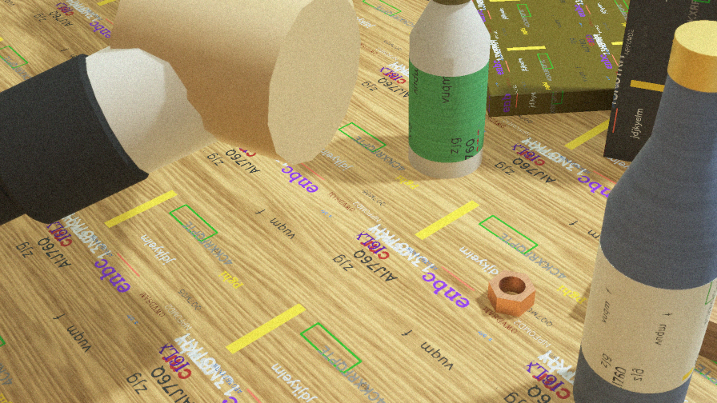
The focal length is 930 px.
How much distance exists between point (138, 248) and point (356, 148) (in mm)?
187

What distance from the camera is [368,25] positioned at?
2.874 ft

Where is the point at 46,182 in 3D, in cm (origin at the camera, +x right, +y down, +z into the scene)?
(-15.6, -0.9, 46.3)

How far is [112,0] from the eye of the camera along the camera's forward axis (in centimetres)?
93.1

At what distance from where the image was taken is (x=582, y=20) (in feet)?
2.716

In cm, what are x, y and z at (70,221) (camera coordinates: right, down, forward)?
(-20.7, 1.4, 66.4)

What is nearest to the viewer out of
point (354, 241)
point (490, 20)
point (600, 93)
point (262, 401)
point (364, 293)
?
point (262, 401)

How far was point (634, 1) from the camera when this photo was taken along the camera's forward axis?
0.621m

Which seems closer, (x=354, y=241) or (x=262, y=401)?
(x=262, y=401)

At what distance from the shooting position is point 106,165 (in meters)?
0.466

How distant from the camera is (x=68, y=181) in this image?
18.34 inches

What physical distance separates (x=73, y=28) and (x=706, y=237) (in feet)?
2.176

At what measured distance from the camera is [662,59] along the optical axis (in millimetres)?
639

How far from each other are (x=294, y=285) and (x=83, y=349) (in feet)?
0.449

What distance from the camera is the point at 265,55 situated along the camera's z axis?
43.4cm

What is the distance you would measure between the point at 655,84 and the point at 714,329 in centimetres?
19.6

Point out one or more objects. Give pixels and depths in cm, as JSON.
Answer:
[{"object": "nut", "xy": [514, 285], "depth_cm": 59.2}]

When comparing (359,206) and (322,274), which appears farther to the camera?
(359,206)
